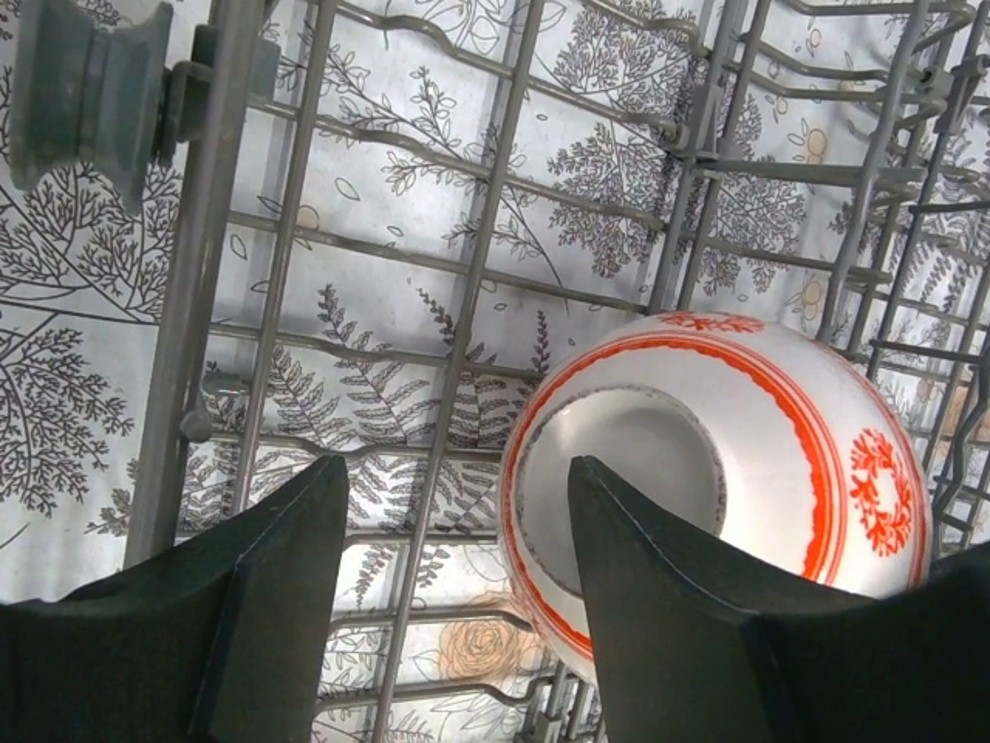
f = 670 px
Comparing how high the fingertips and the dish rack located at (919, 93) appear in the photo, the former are lower.
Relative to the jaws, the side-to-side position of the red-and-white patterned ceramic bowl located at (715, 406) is 0.06 m right.
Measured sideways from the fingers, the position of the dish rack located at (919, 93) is 0.19 m right.
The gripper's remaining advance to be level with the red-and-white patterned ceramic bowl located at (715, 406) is 0.01 m.
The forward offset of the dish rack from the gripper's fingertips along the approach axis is 0.19 m.
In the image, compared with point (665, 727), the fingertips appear higher.
